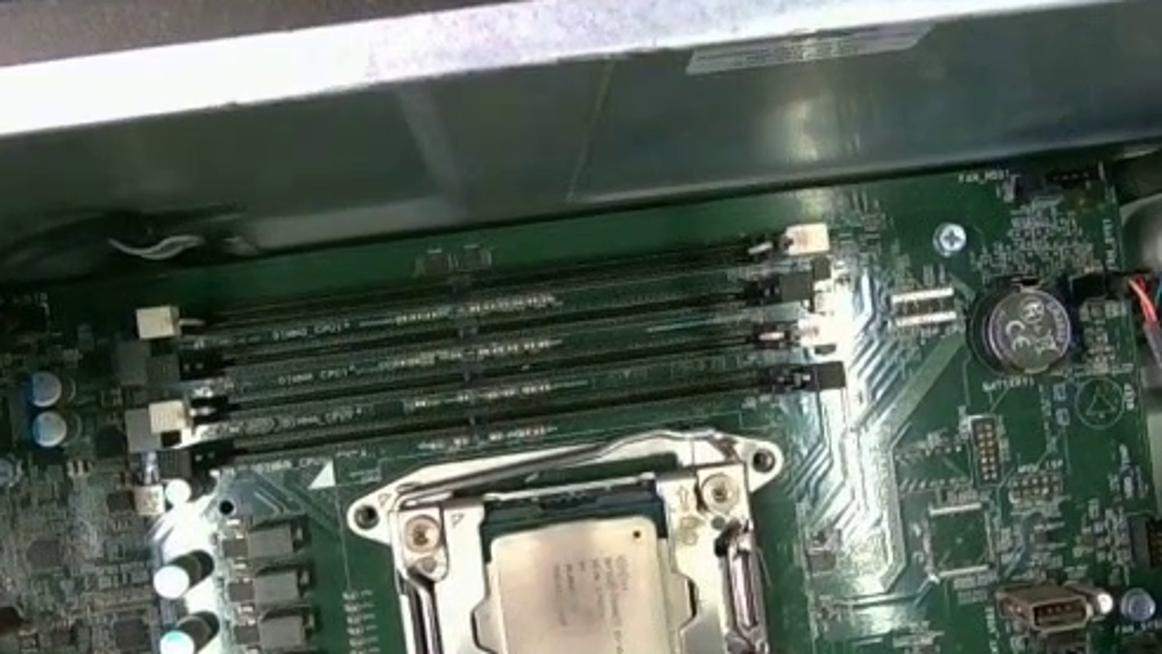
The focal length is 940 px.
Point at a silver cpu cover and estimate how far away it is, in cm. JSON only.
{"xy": [612, 603], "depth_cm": 21.3}
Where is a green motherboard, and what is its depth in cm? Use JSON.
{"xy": [922, 336], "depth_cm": 22.4}
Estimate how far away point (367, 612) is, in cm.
21.8
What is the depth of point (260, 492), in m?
0.217
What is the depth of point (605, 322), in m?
0.219
